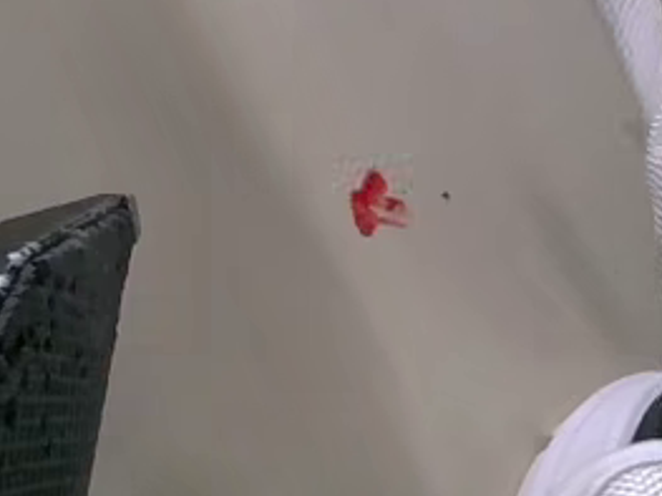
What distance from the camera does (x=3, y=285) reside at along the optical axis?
74 millimetres

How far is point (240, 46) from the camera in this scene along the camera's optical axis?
0.145 metres

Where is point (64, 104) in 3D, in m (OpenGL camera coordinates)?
(-0.031, 0.017, -0.117)

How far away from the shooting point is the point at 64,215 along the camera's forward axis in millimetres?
94

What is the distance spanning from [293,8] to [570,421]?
0.278ft

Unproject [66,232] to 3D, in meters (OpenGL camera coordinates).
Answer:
(-0.023, 0.001, -0.087)

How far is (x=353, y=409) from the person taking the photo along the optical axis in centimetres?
13.9

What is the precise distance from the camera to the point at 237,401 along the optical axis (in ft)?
0.403

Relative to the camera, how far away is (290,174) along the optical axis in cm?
14.5

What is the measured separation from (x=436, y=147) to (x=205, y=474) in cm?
8.2

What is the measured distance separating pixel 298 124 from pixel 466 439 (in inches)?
2.18

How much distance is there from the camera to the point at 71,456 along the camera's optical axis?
85 mm

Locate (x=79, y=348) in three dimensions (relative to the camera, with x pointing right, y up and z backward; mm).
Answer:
(-21, -8, -86)

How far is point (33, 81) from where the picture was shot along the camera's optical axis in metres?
0.115

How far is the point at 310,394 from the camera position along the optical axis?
0.134 m
